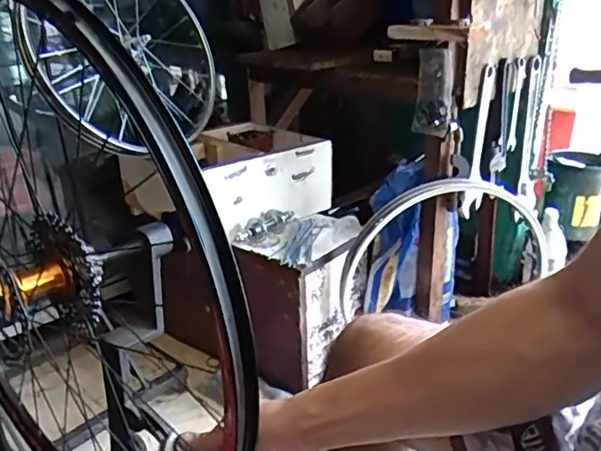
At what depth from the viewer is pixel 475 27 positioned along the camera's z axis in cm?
94.5

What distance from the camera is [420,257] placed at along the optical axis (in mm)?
1137

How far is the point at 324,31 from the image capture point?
1197 millimetres

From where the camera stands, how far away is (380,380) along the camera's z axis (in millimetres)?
438

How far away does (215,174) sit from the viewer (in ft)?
3.408

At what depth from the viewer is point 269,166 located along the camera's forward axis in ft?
3.664

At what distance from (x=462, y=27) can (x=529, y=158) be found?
1.399 ft

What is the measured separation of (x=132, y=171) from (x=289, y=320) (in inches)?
17.20

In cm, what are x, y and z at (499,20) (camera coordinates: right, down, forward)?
(35.0, -36.1, 100.0)

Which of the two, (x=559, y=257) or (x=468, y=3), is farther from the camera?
(x=559, y=257)

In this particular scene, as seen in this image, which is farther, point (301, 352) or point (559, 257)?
point (559, 257)

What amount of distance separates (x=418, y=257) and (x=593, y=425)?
74.4cm

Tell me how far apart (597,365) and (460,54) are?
2.335ft

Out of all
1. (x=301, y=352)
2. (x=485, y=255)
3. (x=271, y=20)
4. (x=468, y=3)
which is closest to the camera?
(x=468, y=3)

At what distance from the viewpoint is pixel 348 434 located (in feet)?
1.496

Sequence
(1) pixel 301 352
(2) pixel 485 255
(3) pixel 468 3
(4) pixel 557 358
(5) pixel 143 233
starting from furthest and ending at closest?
1. (2) pixel 485 255
2. (1) pixel 301 352
3. (3) pixel 468 3
4. (5) pixel 143 233
5. (4) pixel 557 358

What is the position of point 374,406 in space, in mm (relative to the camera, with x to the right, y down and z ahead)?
(57, 139, 435)

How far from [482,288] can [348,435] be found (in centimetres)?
101.1

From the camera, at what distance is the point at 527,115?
1155 mm

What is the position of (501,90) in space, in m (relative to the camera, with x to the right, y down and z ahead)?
(0.380, -0.254, 1.072)

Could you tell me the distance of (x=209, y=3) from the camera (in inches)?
49.31

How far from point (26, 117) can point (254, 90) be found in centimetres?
53.5
